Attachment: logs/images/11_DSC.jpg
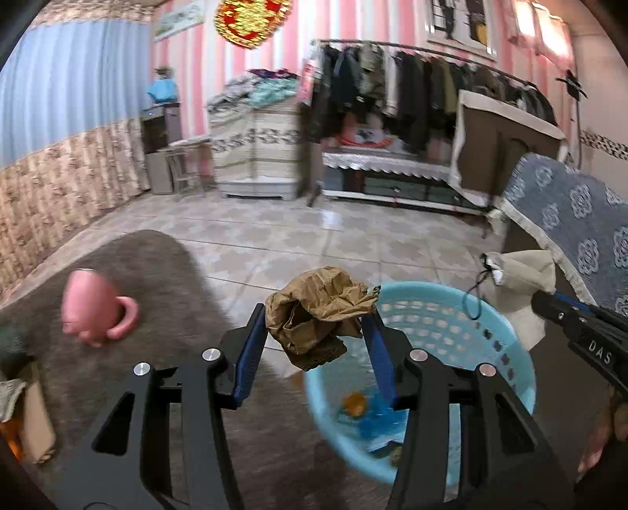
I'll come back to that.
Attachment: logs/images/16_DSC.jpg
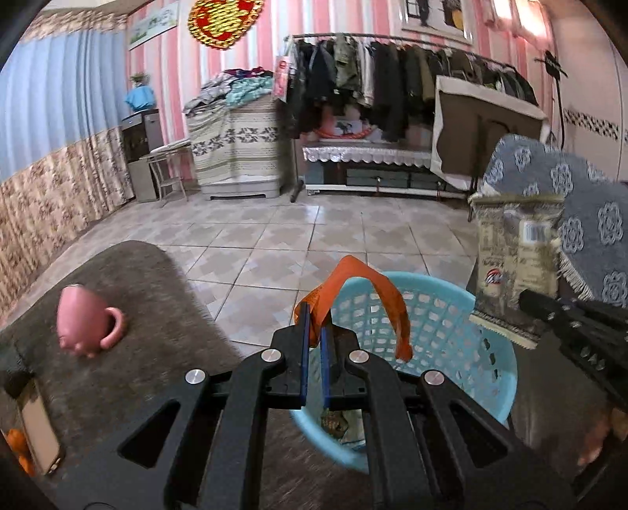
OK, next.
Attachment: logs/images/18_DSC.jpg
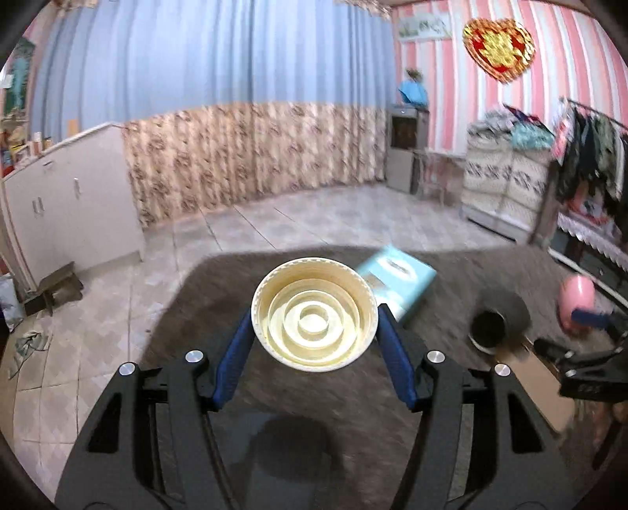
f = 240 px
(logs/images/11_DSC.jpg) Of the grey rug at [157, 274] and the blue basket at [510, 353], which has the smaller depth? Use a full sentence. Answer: Between the grey rug at [157, 274] and the blue basket at [510, 353], the one that comes first in depth is the blue basket.
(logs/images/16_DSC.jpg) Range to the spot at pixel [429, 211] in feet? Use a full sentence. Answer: The estimated depth of the spot at pixel [429, 211] from the camera is 5.4 feet.
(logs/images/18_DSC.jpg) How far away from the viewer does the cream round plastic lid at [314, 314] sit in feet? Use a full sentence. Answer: The depth of the cream round plastic lid at [314, 314] is 0.4 feet.
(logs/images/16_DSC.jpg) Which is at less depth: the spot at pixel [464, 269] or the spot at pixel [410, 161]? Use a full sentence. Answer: Of the spot at pixel [464, 269] and the spot at pixel [410, 161], the camera is closer to the spot at pixel [464, 269].
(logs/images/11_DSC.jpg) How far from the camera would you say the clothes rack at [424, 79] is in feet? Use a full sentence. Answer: Seen from the camera, the clothes rack at [424, 79] lies at a depth of 4.1 feet.
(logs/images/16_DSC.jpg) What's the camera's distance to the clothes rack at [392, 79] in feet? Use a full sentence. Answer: The camera depth at the clothes rack at [392, 79] is 4.2 feet.
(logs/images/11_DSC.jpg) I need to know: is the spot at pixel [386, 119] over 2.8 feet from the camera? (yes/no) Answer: Yes
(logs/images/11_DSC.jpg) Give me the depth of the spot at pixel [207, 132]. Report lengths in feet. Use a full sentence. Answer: In camera coordinates, the spot at pixel [207, 132] has a depth of 7.3 feet.
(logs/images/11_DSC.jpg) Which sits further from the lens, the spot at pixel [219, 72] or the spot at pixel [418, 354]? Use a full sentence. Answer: Of the spot at pixel [418, 354] and the spot at pixel [219, 72], the one with the larger depth is the spot at pixel [219, 72].
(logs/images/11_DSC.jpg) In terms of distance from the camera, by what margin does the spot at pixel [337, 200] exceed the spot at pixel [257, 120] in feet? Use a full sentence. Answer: Subtracting the depth of the spot at pixel [257, 120] from that of the spot at pixel [337, 200] gives 1.1 feet.
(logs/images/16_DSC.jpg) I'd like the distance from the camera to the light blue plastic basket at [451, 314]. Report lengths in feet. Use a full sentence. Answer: The depth of the light blue plastic basket at [451, 314] is 0.9 feet.
